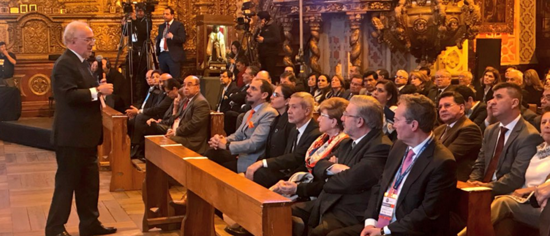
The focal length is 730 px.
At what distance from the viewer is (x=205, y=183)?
4.27 m

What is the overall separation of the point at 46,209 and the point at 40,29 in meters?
8.25

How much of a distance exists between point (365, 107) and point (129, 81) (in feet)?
27.2

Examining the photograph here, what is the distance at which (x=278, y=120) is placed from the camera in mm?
5648

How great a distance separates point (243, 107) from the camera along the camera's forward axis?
8.75m

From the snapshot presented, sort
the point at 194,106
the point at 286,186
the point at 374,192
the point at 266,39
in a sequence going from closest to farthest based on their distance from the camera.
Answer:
the point at 374,192 → the point at 286,186 → the point at 194,106 → the point at 266,39

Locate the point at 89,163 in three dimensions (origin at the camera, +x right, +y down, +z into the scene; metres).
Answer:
(-1.33, 0.32, 5.22)

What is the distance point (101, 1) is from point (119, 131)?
7369mm

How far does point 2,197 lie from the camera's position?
23.3 ft

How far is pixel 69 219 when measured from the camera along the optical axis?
6059 mm

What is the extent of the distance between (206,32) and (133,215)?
7.45 meters

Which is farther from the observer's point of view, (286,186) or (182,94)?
(182,94)

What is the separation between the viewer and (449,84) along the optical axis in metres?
8.09

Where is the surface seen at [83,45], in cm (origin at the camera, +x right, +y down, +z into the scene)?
(-134, -51, 510)

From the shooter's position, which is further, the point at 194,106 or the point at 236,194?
the point at 194,106

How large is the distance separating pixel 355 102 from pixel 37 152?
23.9 ft

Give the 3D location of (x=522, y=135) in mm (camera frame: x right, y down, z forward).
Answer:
(1485, 103, 4359)

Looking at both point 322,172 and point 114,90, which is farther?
point 114,90

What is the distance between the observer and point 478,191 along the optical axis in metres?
3.30

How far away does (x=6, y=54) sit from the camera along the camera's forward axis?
1307 cm

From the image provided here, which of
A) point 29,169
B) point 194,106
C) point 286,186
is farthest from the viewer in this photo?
point 29,169

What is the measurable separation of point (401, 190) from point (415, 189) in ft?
0.28

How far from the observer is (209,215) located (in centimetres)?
483
